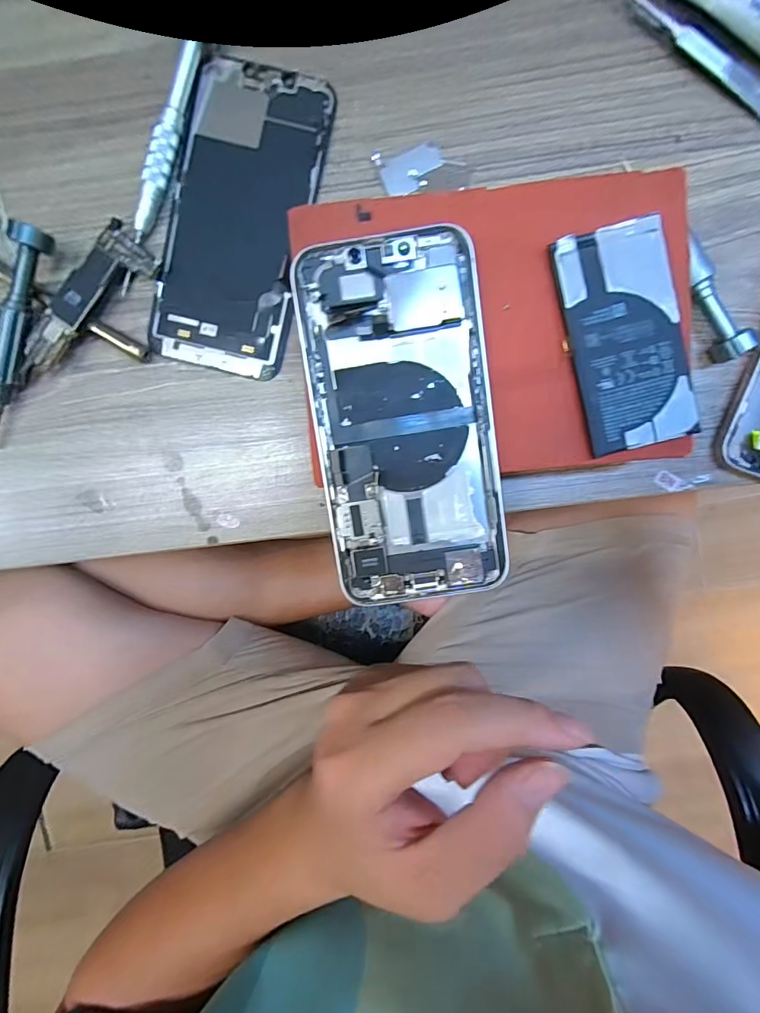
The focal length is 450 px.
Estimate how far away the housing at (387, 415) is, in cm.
18.5
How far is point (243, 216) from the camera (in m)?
0.217
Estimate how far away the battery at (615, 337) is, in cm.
17.8
